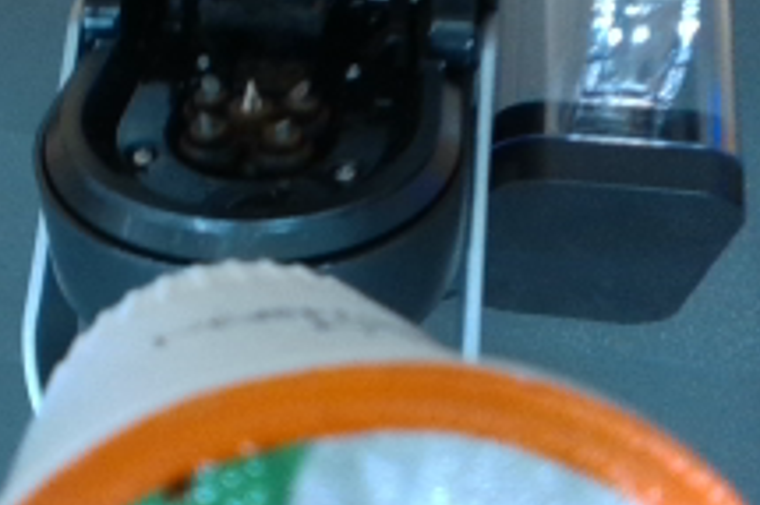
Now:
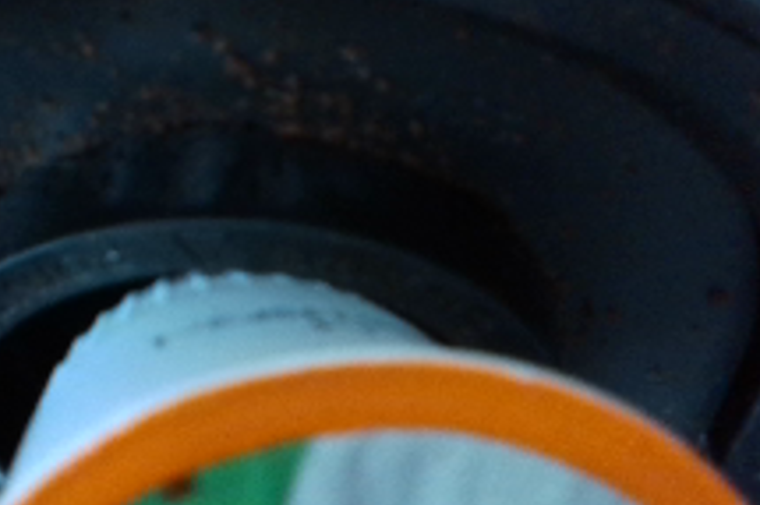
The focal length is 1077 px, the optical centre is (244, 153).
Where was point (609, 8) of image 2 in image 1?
out of view
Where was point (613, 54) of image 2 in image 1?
out of view
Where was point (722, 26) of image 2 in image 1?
out of view
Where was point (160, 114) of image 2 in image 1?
out of view
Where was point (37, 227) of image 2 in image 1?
out of view
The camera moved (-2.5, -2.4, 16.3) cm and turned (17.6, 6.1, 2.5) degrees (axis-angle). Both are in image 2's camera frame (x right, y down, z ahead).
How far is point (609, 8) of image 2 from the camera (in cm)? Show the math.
Match in image 1: out of view, so can't triangulate
Depth ≈ 6.2 cm
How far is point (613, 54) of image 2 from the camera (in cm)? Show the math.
Match in image 1: out of view, so can't triangulate
Depth ≈ 6.5 cm
